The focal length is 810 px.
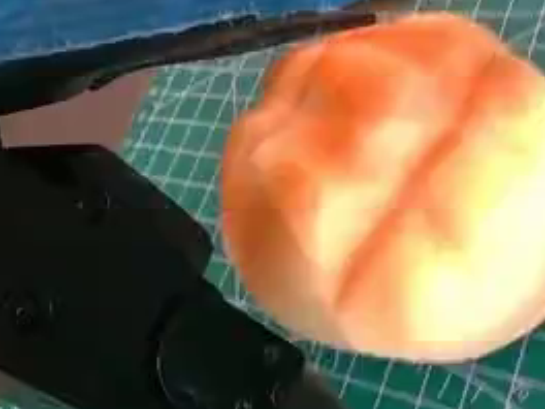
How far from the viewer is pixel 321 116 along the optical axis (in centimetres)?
15.5

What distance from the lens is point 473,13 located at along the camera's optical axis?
0.206 metres

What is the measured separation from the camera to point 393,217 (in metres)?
0.143

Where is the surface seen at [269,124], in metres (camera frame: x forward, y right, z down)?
(0.165, 0.000, -0.016)

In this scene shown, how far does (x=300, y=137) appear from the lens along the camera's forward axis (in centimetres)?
15.6

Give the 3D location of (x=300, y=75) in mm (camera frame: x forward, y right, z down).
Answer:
(165, 6, -26)

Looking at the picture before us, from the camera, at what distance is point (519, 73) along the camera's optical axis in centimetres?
15.1

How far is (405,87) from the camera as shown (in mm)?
148

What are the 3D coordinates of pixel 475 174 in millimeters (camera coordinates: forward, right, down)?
(140, 36, -5)

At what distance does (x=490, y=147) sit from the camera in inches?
5.56

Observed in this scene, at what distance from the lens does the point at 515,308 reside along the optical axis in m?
0.142

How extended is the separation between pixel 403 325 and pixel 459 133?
3.6 cm

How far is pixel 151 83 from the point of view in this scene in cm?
28.0
